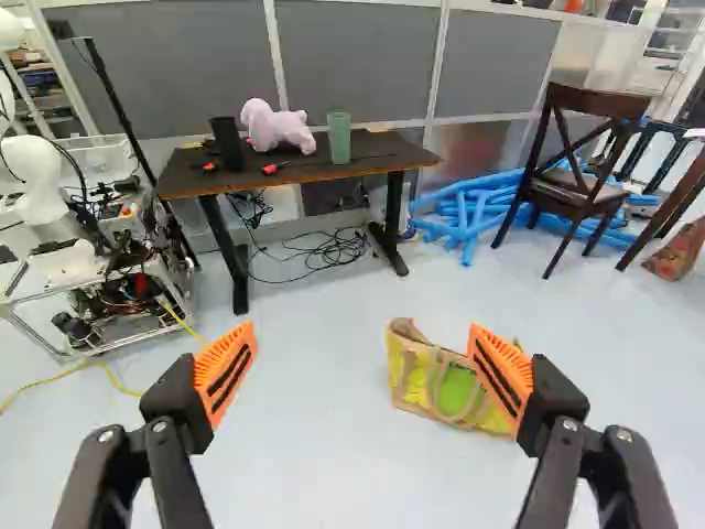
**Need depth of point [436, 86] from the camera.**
1.405 m

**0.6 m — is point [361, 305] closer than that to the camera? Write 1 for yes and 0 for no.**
0

